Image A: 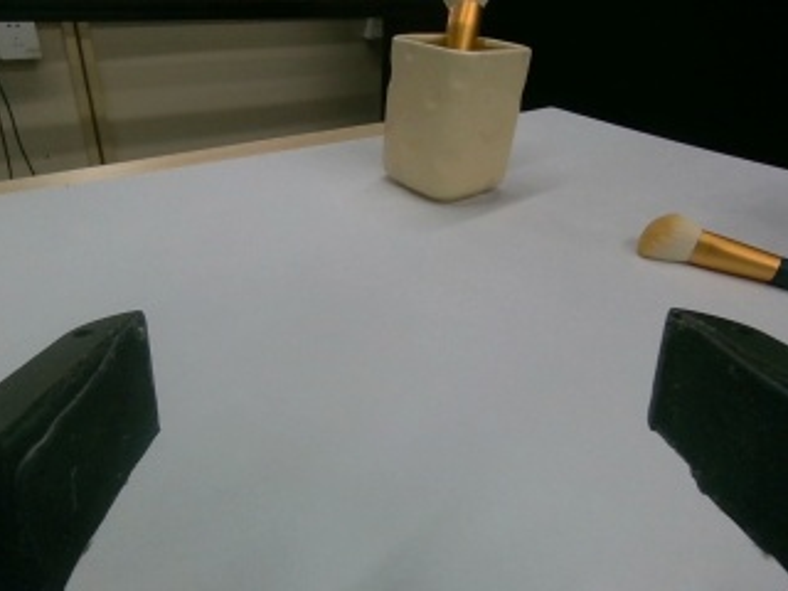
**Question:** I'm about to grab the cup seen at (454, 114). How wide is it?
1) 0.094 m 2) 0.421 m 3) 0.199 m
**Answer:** 1)

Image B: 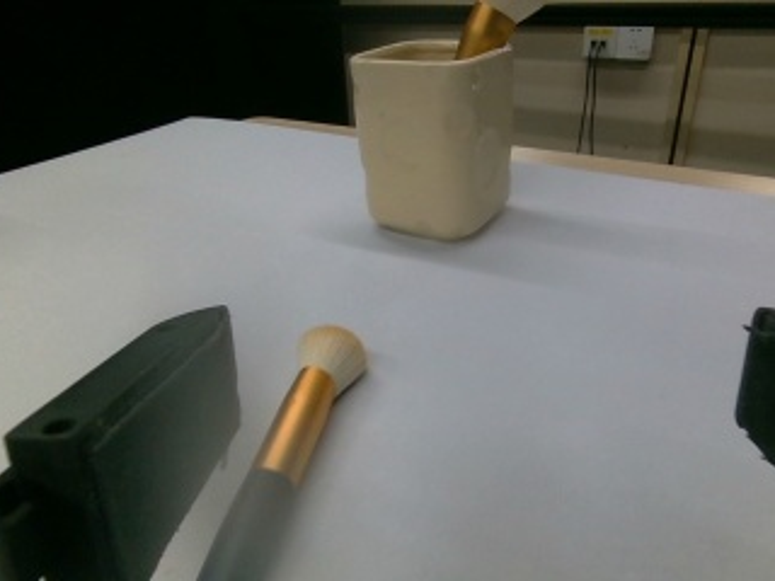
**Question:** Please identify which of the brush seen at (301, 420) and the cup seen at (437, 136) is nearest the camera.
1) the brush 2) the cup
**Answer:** 1)

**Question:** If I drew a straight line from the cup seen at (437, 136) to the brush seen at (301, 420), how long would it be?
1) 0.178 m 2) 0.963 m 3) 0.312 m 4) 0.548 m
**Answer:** 1)

